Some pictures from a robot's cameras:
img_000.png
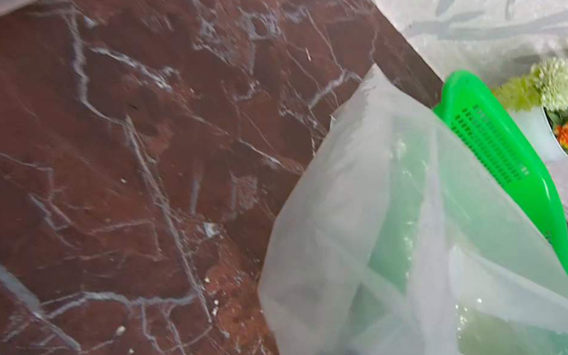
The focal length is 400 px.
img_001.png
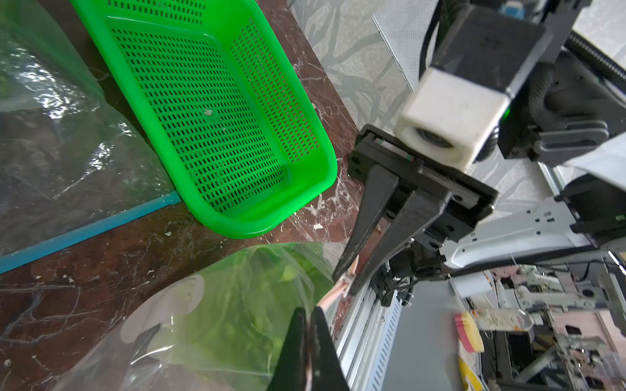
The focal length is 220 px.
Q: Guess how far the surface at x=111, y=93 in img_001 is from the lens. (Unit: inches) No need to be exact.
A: 11
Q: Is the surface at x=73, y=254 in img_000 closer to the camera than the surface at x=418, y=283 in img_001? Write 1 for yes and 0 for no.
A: 1
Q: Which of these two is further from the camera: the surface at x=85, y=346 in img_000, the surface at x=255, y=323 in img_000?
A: surface at x=255, y=323 in img_000
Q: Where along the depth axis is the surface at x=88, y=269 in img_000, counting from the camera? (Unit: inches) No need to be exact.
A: 10
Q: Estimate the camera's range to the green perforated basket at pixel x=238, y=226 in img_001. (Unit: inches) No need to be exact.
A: 9
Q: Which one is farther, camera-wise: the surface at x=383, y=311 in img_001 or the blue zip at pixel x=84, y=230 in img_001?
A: surface at x=383, y=311 in img_001
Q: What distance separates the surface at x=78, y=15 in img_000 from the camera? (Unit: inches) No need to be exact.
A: 11
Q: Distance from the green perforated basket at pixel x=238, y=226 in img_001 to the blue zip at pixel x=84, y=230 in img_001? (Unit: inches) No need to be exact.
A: 6
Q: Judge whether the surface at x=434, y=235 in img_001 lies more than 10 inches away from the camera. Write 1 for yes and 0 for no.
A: 0
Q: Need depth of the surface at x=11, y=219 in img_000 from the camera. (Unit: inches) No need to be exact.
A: 10
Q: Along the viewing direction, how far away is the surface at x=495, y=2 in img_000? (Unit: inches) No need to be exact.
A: 20
